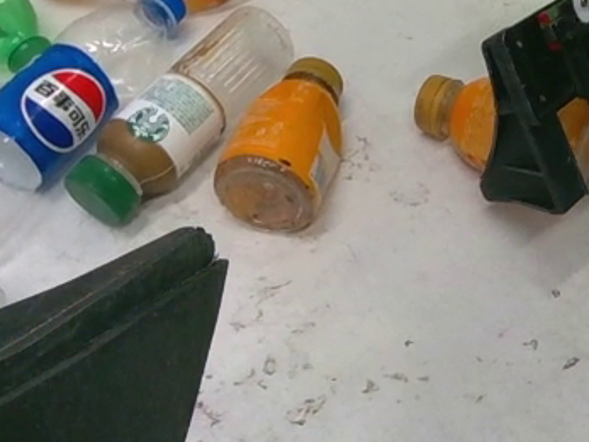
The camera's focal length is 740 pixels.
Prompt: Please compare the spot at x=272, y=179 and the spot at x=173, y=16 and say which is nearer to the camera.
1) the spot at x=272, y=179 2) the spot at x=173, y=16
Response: 1

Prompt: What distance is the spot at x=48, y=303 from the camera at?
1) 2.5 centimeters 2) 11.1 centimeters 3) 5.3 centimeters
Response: 2

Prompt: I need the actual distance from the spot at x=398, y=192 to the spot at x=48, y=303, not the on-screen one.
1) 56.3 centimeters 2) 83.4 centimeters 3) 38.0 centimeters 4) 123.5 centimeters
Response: 3

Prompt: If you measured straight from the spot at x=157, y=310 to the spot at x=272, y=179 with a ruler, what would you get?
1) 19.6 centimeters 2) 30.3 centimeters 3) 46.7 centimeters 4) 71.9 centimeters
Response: 2

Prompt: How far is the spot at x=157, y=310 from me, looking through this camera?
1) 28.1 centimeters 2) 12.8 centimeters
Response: 2

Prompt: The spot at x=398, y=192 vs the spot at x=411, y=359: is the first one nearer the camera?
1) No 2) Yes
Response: 1

